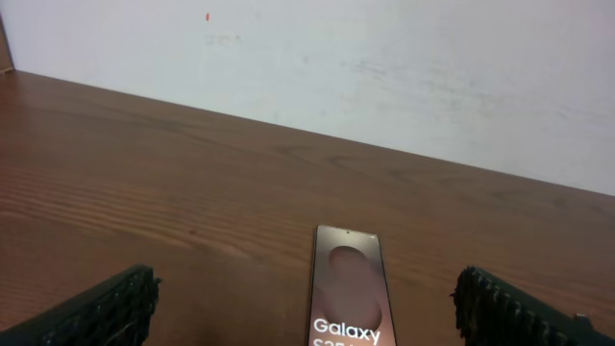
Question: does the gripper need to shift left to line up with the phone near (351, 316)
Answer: nope

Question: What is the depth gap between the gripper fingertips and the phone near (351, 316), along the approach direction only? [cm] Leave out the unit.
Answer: 11.8

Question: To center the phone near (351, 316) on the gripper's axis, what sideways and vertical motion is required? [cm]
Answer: right 3.7 / down 15.9

